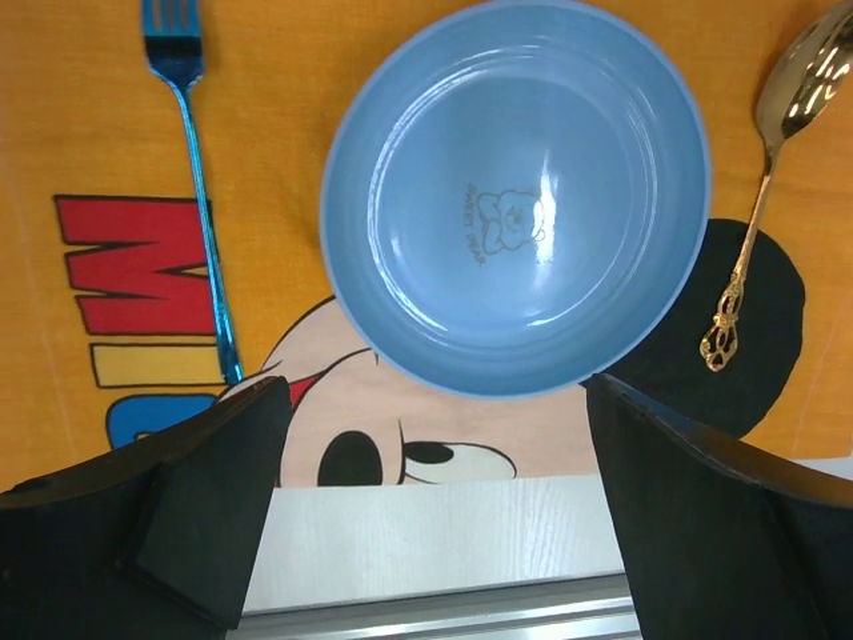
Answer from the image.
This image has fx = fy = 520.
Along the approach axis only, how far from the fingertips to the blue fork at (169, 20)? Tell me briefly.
6.3 inches along the approach axis.
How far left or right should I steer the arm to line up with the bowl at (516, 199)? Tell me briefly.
Approximately 1.6 inches right.
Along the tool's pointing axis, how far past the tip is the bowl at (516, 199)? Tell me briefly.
Approximately 5.8 inches.
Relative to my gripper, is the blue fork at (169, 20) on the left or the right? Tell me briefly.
Left!
